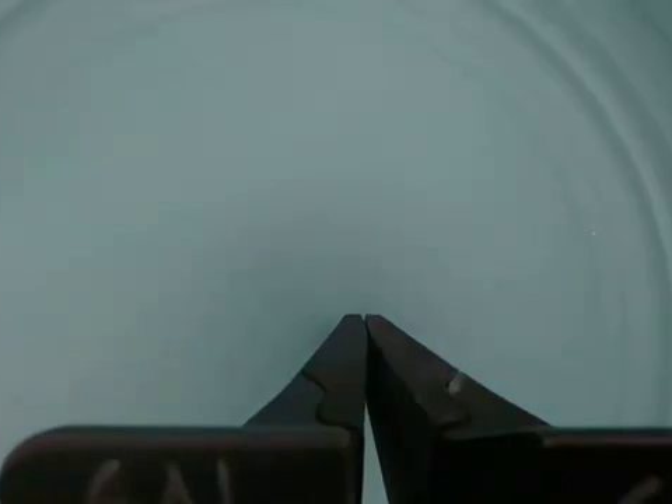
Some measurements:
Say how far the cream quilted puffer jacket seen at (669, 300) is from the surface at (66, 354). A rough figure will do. I don't see any cream quilted puffer jacket in this image.
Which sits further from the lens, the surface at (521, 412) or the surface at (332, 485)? The more distant is the surface at (521, 412).
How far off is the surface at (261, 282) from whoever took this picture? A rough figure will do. It's 11 centimeters away.
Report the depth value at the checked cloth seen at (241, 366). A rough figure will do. I'd need a view that shows the checked cloth, and this one doesn't.
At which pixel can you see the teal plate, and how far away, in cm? (286, 167), 11 centimeters
